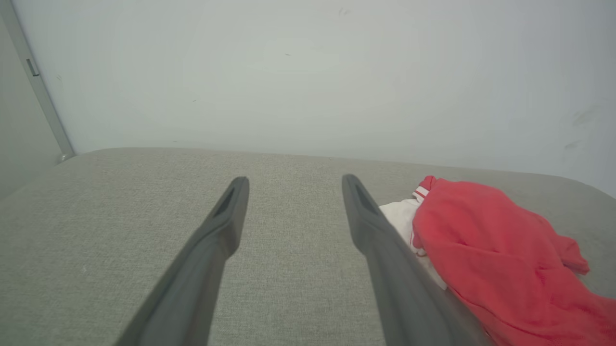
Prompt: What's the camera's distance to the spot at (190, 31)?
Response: roughly 46.9cm

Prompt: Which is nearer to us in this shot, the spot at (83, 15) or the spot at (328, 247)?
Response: the spot at (328, 247)

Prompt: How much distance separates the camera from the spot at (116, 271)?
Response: roughly 21.1cm

